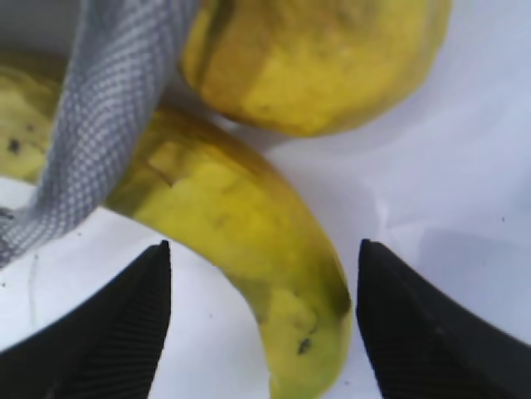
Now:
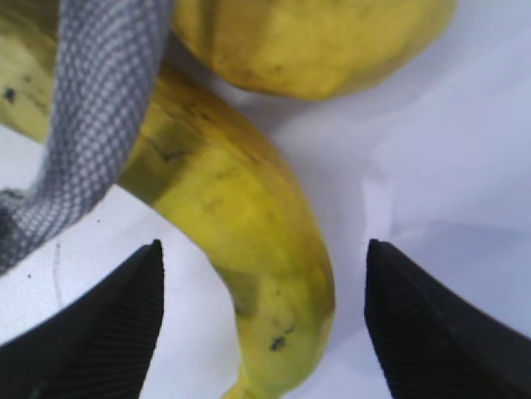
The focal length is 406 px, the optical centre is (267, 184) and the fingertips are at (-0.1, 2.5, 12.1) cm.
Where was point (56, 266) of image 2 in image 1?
[32, 277]
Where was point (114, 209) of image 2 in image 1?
[97, 227]
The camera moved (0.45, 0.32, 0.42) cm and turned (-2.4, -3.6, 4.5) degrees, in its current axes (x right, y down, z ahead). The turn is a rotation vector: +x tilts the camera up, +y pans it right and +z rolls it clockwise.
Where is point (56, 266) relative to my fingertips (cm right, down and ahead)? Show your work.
Same point in image 1: (32, 277)
Lens distortion: small
Without the rotation = (32, 277) rotated by (2.4, 3.6, -4.5) degrees = (74, 273)
Disparity in x = 74 - 56 = 18 px
Pixels from centre = 74 - 267 = -193 px
Depth = (focal length * move right - pixels from centre * move ahead) / disparity = (406 * 0.45 - (-193) * 0.42) / 18 = (182.7 - (-81.06)) / 18 = 263.76 / 18 = 14.7 cm
Right of the camera = (x - centre x) * depth / focal length = (56 - 267) * 14.7 / 406 = -7.6 cm
Down from the camera = (y - centre y) * depth / focal length = (266 - 184) * 14.7 / 406 = 3.0 cm
From the fingertips = (right, down, depth) - fingertips = (-7.6, 3.0, 14.7) - (-0.1, 2.5, 12.1) = (-7.5, 0.5, 2.6) cm
Between the fingers? no
